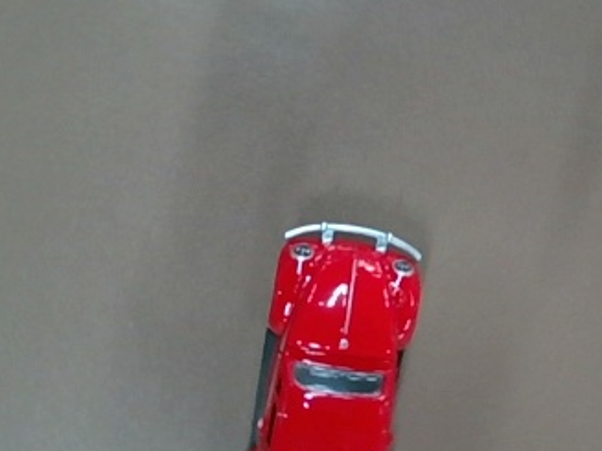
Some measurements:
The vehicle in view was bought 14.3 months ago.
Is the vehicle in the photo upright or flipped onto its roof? The vehicle is upright, with its roof facing the camera.
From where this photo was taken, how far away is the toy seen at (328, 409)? roughly 20.5 cm
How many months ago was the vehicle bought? The vehicle was bought 14.3 months ago.
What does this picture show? It shows a red toy car with a silver front bumper, seen from above on a plain brownish-grey surface and partly cut off by the bottom edge.
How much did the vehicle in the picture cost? I can't tell what the vehicle cost from the photo.
